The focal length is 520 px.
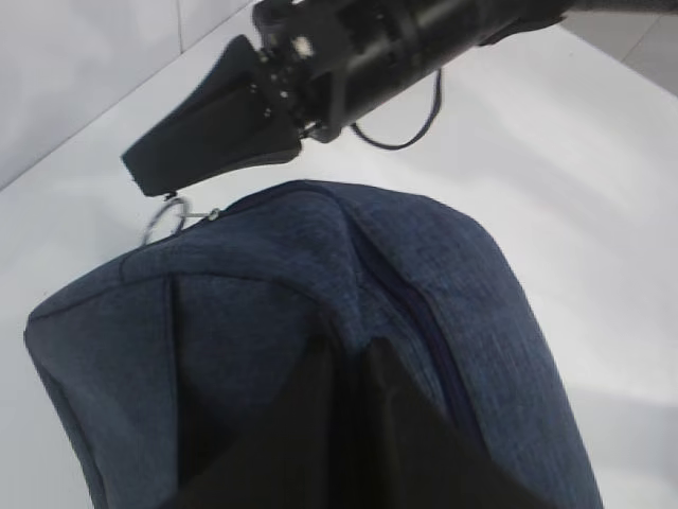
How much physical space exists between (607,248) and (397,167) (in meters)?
0.22

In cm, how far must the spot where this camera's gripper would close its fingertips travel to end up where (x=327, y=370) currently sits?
2.3

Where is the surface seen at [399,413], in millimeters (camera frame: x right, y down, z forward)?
(10, 28, 85)

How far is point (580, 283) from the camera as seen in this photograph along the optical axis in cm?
48.5

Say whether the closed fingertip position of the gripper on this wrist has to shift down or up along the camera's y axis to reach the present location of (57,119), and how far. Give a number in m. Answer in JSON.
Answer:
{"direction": "up", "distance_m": 0.127}

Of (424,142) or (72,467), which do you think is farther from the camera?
(424,142)

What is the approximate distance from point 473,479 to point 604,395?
431 mm

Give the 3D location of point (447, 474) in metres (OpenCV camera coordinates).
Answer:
(0.014, 0.031, 0.068)

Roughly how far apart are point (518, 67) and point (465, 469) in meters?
0.63

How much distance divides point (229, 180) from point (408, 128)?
0.19 m

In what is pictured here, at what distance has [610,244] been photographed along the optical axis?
0.52m

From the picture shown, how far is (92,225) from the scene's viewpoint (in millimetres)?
413

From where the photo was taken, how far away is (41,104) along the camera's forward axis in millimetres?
404

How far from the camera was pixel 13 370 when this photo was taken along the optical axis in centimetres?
35.2

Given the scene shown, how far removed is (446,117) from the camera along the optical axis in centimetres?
55.4

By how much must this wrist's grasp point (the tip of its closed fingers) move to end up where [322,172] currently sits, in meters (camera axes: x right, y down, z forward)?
(-0.018, -0.092, 0.366)

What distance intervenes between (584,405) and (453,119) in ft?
0.99

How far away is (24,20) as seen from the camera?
349 millimetres

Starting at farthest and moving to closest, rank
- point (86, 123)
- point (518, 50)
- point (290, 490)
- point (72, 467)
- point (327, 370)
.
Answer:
point (518, 50) → point (86, 123) → point (72, 467) → point (327, 370) → point (290, 490)

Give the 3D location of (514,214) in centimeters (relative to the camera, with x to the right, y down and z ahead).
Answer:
(17.1, -2.2, 50.9)

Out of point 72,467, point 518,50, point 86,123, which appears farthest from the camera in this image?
point 518,50

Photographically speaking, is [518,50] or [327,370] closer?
[327,370]

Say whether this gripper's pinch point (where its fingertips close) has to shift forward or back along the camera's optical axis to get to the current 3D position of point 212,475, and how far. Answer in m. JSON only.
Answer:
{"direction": "back", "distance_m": 0.053}

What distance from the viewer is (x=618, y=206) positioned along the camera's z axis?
21.39 inches

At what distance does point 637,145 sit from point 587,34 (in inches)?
7.64

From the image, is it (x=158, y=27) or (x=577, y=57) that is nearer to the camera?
(x=158, y=27)

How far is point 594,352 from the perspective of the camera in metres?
0.45
